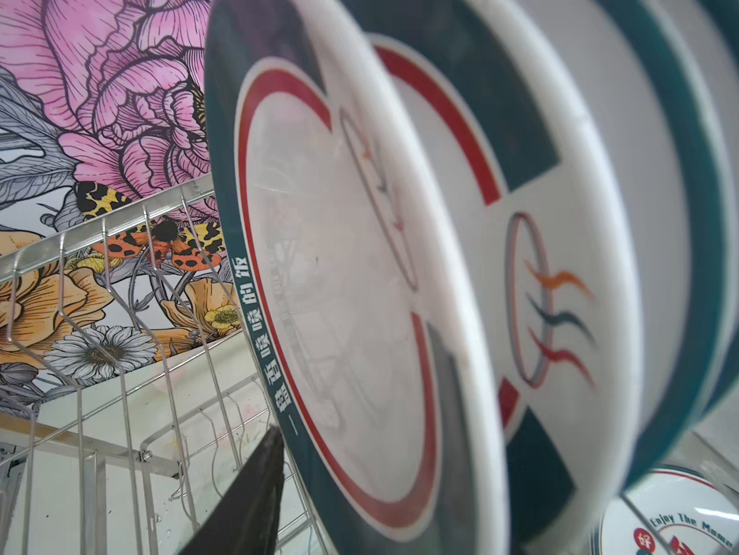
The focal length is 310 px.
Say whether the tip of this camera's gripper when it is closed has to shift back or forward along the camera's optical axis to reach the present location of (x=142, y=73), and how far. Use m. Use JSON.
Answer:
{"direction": "forward", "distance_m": 0.136}

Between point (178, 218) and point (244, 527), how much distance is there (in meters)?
0.34

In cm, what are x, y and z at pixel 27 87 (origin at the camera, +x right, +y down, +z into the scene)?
(-25.1, -12.9, 20.9)

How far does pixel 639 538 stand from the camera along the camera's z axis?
1.141ft

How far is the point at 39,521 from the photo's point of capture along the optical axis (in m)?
0.37

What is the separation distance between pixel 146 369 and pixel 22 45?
0.41 meters

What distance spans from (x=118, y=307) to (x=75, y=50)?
0.28 metres

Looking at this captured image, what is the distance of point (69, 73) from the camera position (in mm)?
213

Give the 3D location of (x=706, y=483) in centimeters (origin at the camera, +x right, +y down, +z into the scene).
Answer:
(37.0, 21.1, 37.5)

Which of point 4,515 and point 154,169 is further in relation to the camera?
point 4,515

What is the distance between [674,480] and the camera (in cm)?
37.5

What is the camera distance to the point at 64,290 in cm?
33.1

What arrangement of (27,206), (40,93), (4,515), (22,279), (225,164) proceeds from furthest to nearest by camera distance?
(4,515) > (22,279) > (27,206) > (40,93) > (225,164)

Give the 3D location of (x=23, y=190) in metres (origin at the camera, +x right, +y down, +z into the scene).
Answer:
(-0.301, -0.070, 0.251)

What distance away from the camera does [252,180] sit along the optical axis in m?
0.13

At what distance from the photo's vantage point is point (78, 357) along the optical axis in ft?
1.35

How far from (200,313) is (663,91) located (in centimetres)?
49.6

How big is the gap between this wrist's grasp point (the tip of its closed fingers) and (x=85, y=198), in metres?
0.34

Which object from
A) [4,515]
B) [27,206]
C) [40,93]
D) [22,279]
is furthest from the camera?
[4,515]

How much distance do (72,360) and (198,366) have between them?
0.16 metres

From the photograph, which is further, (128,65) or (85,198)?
(85,198)

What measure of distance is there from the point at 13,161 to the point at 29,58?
0.275ft

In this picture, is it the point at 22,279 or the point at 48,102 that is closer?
the point at 48,102

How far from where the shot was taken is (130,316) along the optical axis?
1.242ft

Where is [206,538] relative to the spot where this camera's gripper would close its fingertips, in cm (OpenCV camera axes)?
(-2.4, -0.3, -3.8)

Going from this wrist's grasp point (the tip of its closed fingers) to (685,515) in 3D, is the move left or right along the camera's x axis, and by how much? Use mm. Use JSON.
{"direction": "right", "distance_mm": 339}

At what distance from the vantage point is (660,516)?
1.173 ft
